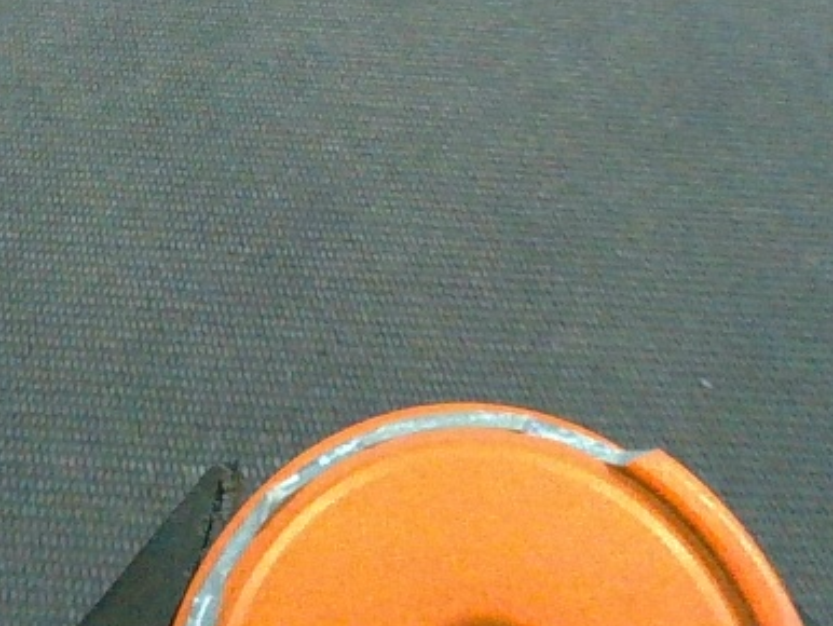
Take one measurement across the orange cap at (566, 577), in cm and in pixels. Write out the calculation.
Real size ≈ 4.5 cm
Edge pixels: (197, 577), (775, 577)
Apparent size = 775 - 197 = 578 px
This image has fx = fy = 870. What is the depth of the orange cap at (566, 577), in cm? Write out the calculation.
Distance = focal length · real size / apparent size = 870 · 4.5 / 578 = 6.8 cm
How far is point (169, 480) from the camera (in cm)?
15.6
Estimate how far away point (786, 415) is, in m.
0.167
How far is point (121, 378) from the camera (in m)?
0.167
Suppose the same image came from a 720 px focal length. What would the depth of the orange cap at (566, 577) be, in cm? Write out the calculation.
Distance = focal length · real size / apparent size = 720 · 4.5 / 578 = 5.6 cm
